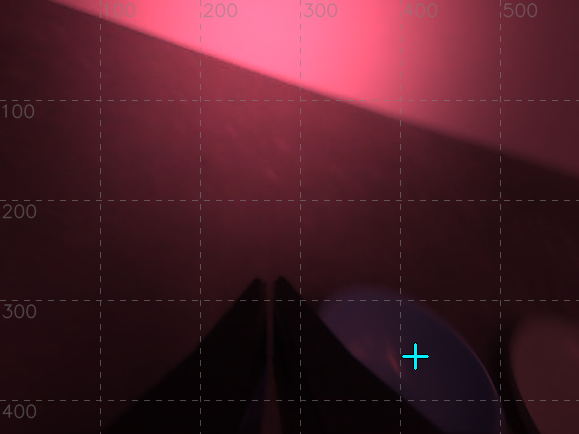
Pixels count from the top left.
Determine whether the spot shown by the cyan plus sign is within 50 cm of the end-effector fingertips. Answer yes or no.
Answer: yes
